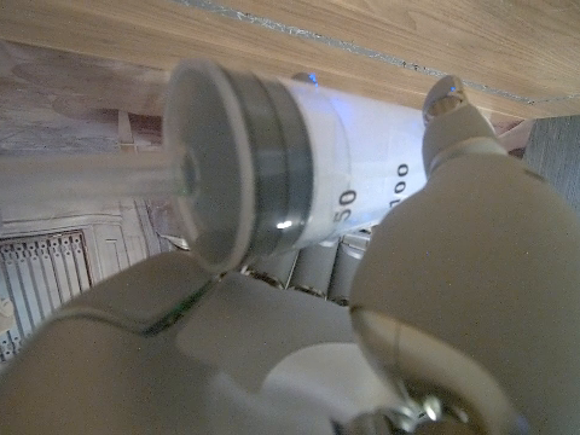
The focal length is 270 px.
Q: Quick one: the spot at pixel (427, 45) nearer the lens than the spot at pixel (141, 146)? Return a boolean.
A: True
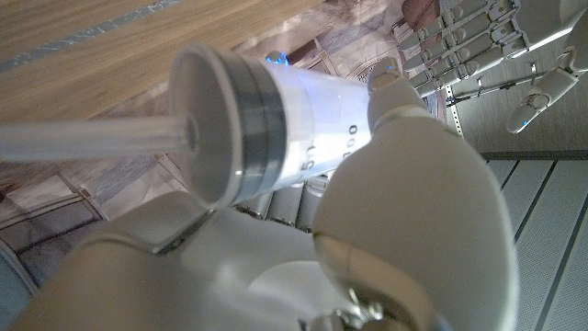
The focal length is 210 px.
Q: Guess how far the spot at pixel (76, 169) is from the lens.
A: That's 46.0 centimeters.
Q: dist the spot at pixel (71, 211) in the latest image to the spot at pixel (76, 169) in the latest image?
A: About 8.7 centimeters, straight-line.
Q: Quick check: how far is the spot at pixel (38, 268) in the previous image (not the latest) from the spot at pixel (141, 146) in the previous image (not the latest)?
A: That's roughly 25.2 centimeters.
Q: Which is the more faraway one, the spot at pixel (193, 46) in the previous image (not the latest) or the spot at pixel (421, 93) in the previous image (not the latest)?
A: That's the spot at pixel (421, 93) in the previous image (not the latest).
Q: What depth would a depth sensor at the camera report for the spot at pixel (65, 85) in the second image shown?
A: The spot at pixel (65, 85) in the second image shown sits about 31.3 centimeters away.
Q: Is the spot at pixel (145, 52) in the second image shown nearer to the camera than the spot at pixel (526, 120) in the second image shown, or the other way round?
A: The spot at pixel (526, 120) in the second image shown is closer to the camera.
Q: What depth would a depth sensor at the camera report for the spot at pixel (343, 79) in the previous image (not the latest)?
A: 47.9 centimeters.
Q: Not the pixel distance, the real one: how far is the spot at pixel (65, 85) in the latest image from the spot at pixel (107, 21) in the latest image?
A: Straight line: 13.9 centimeters.
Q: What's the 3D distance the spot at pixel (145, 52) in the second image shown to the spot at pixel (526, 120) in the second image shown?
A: approx 54.4 centimeters
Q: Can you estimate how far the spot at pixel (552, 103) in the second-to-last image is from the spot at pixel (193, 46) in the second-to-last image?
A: About 70.0 centimeters.
